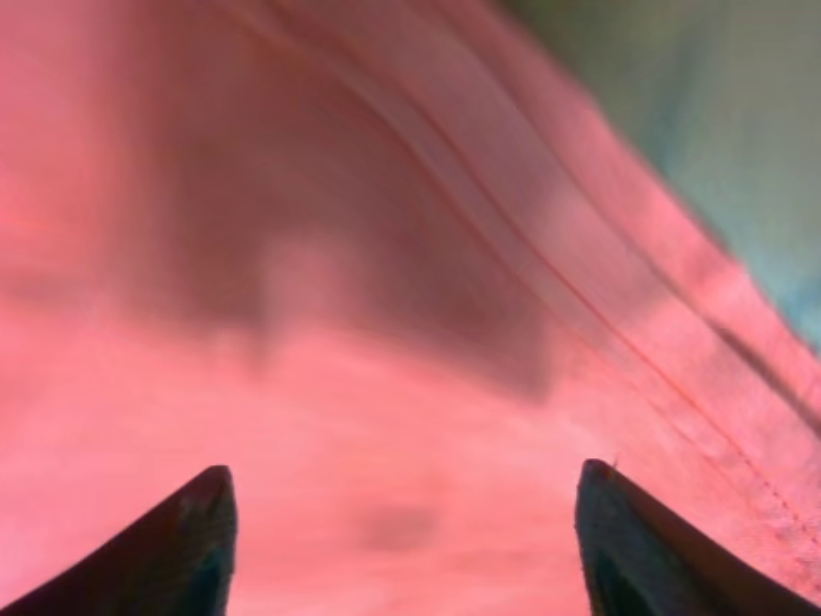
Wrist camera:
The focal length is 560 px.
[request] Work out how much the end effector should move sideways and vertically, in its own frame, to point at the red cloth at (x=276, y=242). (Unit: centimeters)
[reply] left by 2.6 centimeters / up by 3.6 centimeters
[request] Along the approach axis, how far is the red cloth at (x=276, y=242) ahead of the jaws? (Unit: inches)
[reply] approx. 1.4 inches
